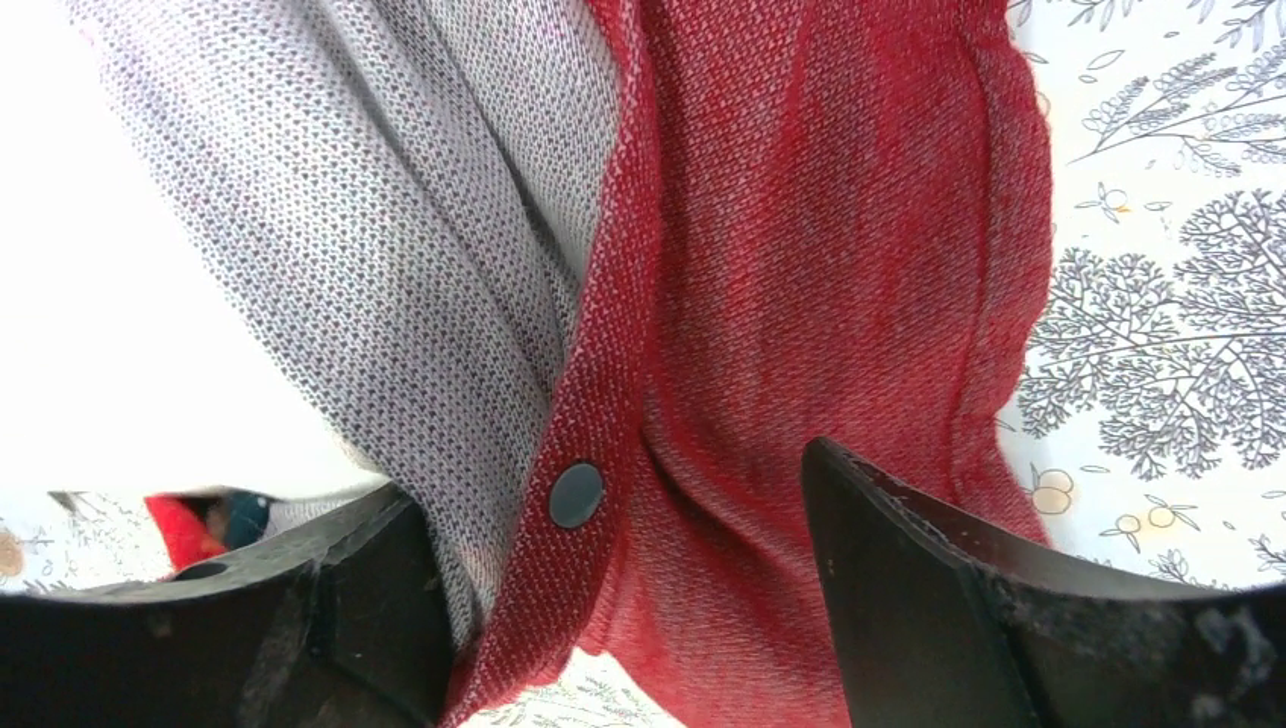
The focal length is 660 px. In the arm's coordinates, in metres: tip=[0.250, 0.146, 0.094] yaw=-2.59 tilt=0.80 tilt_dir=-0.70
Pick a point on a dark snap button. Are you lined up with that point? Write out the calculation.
Dark snap button: at (577, 493)
Where the gripper would land if lowered vertically: (645, 452)
Gap right in the picture ≈ 0.000 m
Gap up in the picture ≈ 0.001 m
Picture right, in the arm's axes = (cos(yaw), sin(yaw)) = (cos(-2.59), sin(-2.59)) = (-0.852, -0.524)
Picture up, in the arm's axes = (-sin(yaw), cos(yaw)) = (0.524, -0.852)
Move = gap right × picture right + gap up × picture up = 0.000 × (-0.852, -0.524) + 0.001 × (0.524, -0.852) = (0.001, -0.001) m
Goal = tip + move = (0.250, 0.146) + (0.001, -0.001) = (0.251, 0.145) m
Distance to move = √(0.001² + (-0.001)²) = 0.001 m
Lined up (within 0.02 m)? 0.001 < 0.02, so yes
